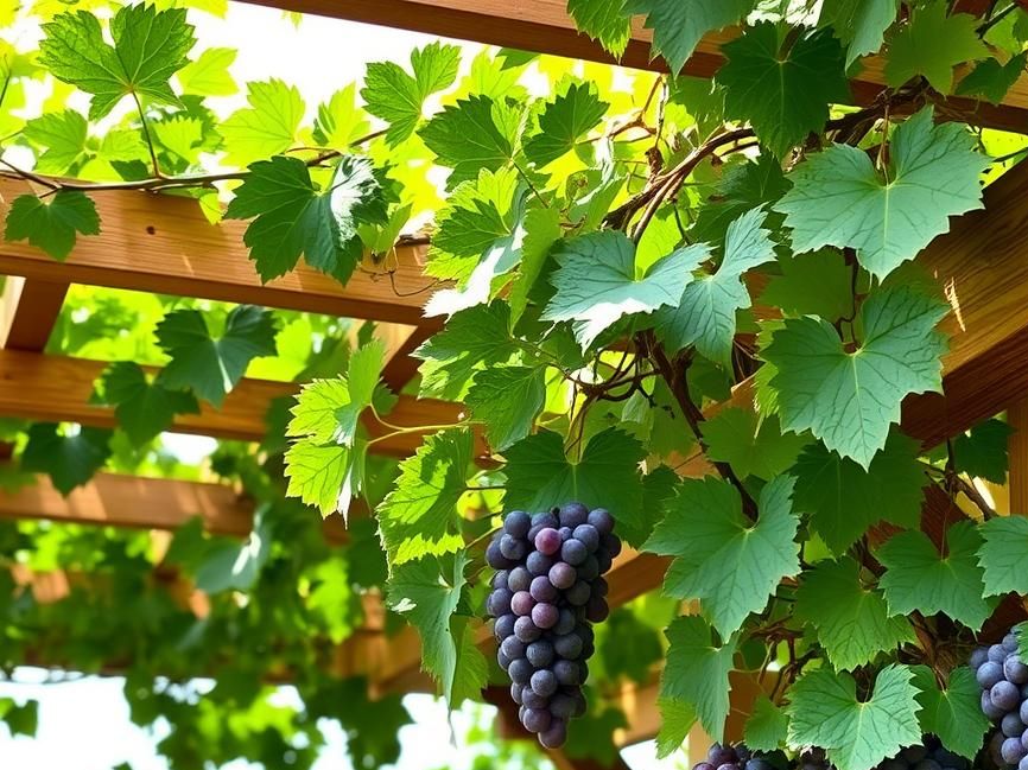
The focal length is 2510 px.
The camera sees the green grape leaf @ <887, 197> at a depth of 4.9 ft.
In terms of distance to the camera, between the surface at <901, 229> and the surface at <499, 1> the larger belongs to the surface at <499, 1>.
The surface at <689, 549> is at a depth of 5.2 ft.
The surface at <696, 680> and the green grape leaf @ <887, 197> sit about 1.1 ft from each other.
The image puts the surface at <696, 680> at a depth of 5.3 ft.
